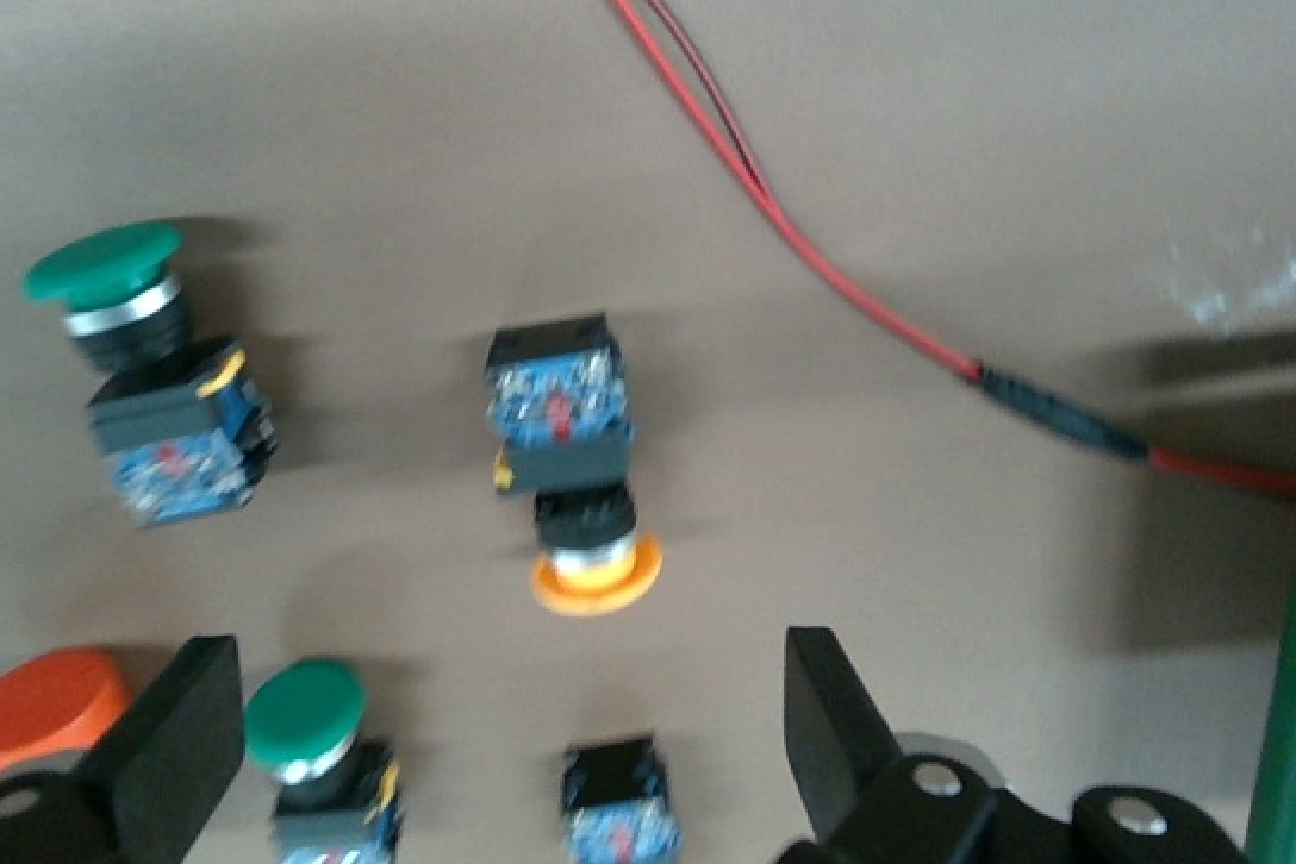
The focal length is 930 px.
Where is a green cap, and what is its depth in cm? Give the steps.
Position in the image: (110, 267)
Edges: (29, 294), (180, 244)
Size in the image = √((180 − 29)² + (294 − 244)²) = 159 px
Physical size ≈ 3.8 cm
Distance from the camera = focal length × physical size ÷ size in the image = 930 × 3.8 ÷ 159 = 22.2 cm
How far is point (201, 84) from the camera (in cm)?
23.9
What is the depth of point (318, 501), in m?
0.286
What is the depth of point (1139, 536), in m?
0.288
